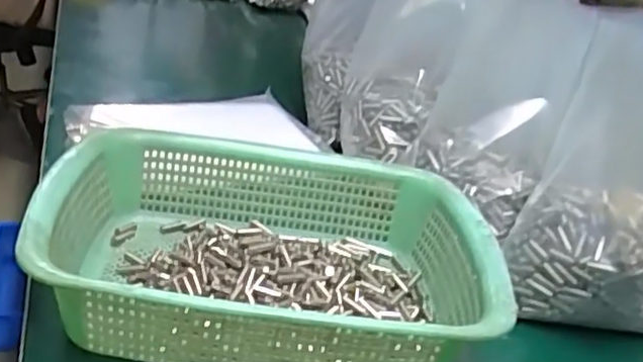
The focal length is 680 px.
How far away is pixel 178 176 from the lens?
54.9 centimetres

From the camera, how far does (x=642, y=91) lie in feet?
1.706

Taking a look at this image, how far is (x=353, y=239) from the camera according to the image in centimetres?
57.1

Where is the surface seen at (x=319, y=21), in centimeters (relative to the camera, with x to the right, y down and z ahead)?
(-0.5, -18.8, 84.7)

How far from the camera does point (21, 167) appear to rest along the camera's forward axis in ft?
7.452

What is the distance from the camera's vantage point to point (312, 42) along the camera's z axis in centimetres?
84.9

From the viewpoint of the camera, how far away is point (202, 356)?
1.278 ft

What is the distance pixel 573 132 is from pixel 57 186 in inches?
15.57

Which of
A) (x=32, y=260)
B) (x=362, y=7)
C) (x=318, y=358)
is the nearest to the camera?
(x=32, y=260)

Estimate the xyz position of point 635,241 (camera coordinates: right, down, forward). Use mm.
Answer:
(221, 45, 494)

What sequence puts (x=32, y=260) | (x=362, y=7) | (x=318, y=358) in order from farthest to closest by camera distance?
(x=362, y=7), (x=318, y=358), (x=32, y=260)

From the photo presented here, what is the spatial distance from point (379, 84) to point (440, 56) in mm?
73

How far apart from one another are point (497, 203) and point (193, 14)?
1014 millimetres

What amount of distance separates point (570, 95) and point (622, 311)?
175 mm

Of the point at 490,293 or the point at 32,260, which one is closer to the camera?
the point at 32,260

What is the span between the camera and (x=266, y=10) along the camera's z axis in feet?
4.584

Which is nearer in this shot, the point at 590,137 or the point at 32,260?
the point at 32,260

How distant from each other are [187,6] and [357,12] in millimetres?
719

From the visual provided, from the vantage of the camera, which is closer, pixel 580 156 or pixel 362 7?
pixel 580 156

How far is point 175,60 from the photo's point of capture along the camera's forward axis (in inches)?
61.11

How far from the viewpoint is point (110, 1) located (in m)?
1.360

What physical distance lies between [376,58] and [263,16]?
2.404ft

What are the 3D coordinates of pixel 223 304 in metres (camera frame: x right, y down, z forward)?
(-0.053, 0.067, 0.354)
